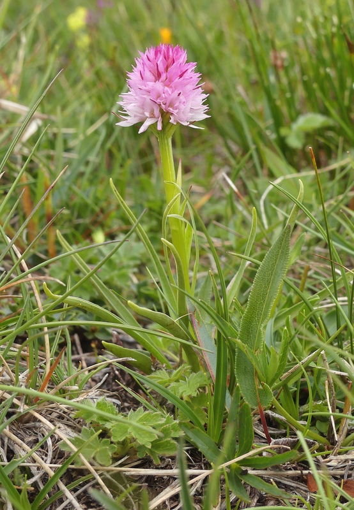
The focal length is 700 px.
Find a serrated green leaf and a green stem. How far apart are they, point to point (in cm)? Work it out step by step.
Serrated green leaf: pixel (92, 447), depth ≈ 17.0 cm
Green stem: pixel (177, 233), depth ≈ 18.7 cm
Gap across the image ≈ 5.6 cm
Depth gap = 18.7 - 17.0 = 1.7 cm
Distance = √(gap across the image² + depth gap²) = √(5.6² + 1.7²) = 5.9 cm
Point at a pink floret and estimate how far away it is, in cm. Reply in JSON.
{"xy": [163, 90], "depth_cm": 17.2}
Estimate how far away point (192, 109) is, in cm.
17.9
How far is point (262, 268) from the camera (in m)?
0.182
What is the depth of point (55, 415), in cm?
18.6
